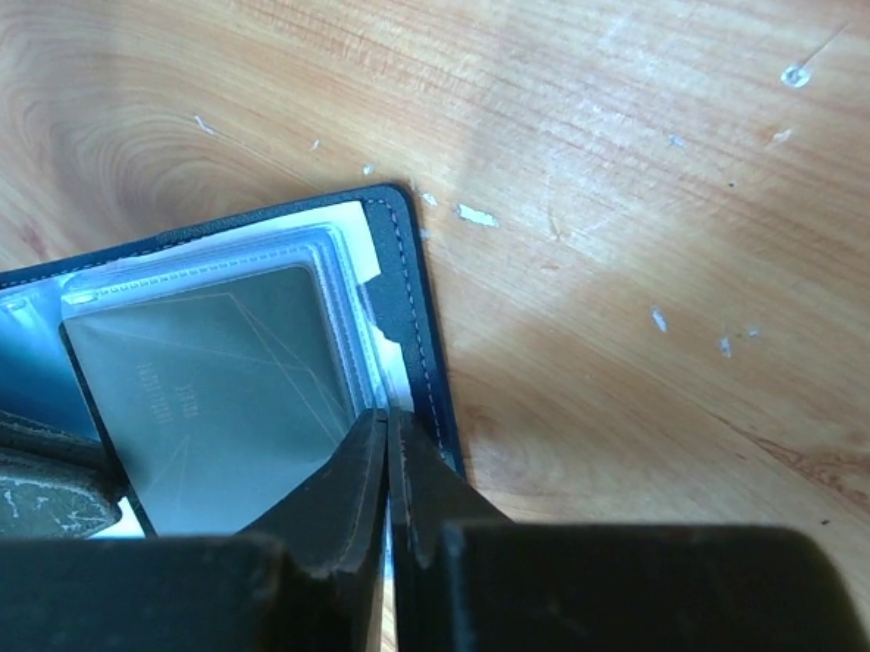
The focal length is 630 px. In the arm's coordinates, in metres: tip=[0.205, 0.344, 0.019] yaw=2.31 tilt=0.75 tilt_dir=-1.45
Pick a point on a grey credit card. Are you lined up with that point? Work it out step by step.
Grey credit card: pixel (207, 363)
Going straight down, the gripper lands at: (390, 407)
Gap right in the image ≈ -0.026 m
Gap up in the image ≈ 0.018 m
Image right, in the arm's axes = (cos(yaw), sin(yaw)) = (cos(2.31), sin(2.31)) = (-0.674, 0.739)
Image up, in the arm's axes = (-sin(yaw), cos(yaw)) = (-0.739, -0.674)
Move = gap right × image right + gap up × image up = -0.026 × (-0.674, 0.739) + 0.018 × (-0.739, -0.674) = (0.004, -0.031) m
New position = tip + move = (0.205, 0.344) + (0.004, -0.031) = (0.209, 0.313) m
Length of the move = √(0.004² + (-0.031)²) = 0.031 m
Lined up (within 0.02 m)? 0.031 ≥ 0.02, so no
